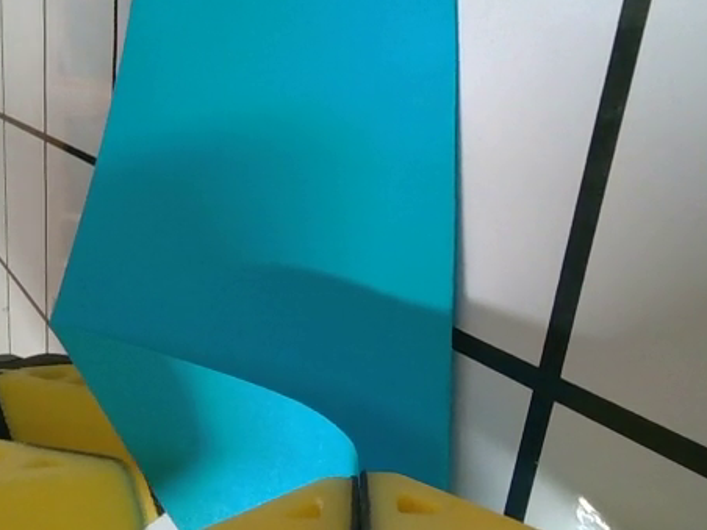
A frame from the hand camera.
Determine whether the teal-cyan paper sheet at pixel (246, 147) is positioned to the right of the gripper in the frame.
no
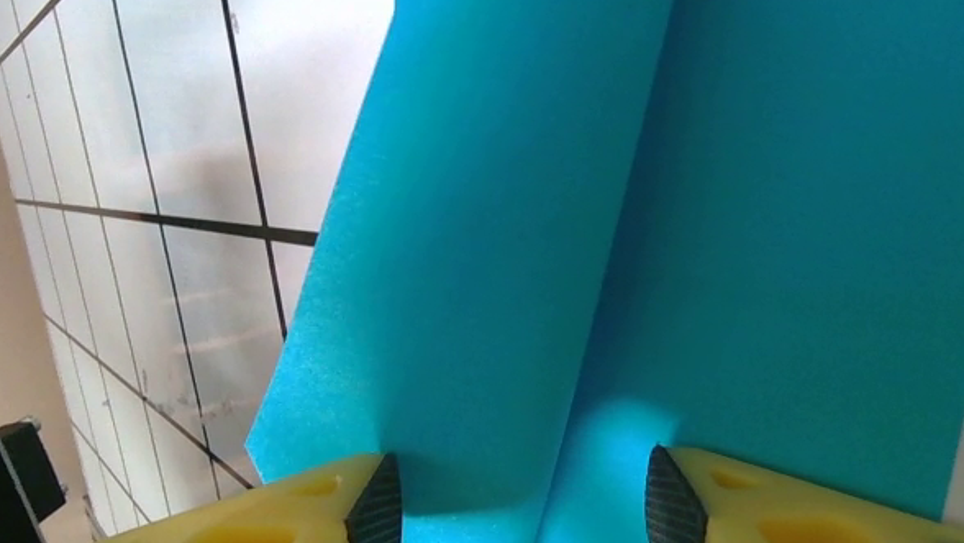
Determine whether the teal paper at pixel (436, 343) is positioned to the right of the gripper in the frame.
no
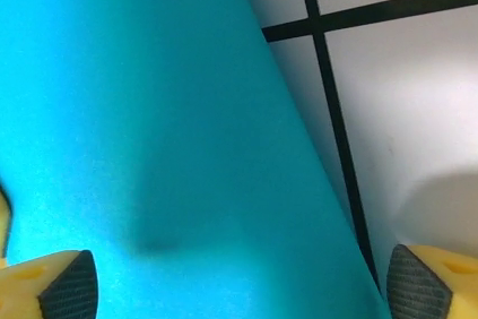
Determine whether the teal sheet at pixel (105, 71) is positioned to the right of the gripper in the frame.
no
